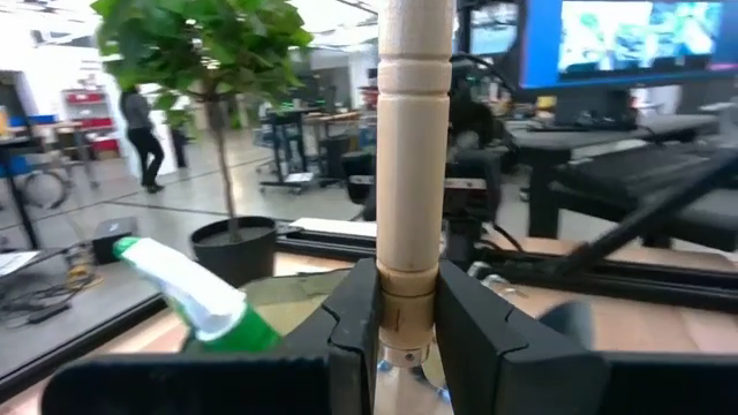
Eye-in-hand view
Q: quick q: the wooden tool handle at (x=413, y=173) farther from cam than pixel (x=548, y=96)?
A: no
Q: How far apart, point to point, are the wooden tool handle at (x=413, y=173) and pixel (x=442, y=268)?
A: 2.8 cm
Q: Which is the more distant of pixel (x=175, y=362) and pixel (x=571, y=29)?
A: pixel (x=571, y=29)
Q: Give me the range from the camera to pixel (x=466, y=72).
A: 43.7 cm
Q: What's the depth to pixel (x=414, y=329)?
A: 9.8 cm
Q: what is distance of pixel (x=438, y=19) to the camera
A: 7.8 cm
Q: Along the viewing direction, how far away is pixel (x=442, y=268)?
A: 9.8 cm
